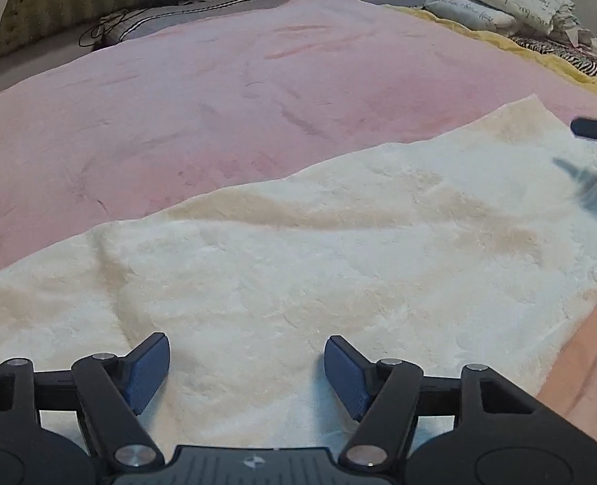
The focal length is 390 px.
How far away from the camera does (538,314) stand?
173 millimetres

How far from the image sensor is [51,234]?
226 mm

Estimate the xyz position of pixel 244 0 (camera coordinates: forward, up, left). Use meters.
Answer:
(1.133, 0.793, 0.155)

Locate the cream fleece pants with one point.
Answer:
(257, 253)

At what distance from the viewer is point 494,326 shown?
168 millimetres

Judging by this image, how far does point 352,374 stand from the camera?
11.9 centimetres

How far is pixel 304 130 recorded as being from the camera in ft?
1.03

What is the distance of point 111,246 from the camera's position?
0.19 m

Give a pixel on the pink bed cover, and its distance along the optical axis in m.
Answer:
(151, 105), 0.364 m

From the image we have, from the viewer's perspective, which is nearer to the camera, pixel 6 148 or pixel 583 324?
pixel 583 324

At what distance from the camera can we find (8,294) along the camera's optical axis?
0.539ft

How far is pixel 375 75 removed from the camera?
1.332 feet

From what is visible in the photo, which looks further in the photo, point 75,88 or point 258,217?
point 75,88

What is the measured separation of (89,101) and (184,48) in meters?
0.18

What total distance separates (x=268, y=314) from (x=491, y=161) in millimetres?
209

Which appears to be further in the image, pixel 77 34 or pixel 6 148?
pixel 77 34

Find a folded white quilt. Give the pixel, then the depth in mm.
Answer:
(505, 1), 786 mm

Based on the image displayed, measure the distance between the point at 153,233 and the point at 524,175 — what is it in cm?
25.5

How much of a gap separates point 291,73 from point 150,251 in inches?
11.72

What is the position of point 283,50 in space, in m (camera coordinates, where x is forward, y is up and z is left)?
(0.471, 0.245, 0.015)
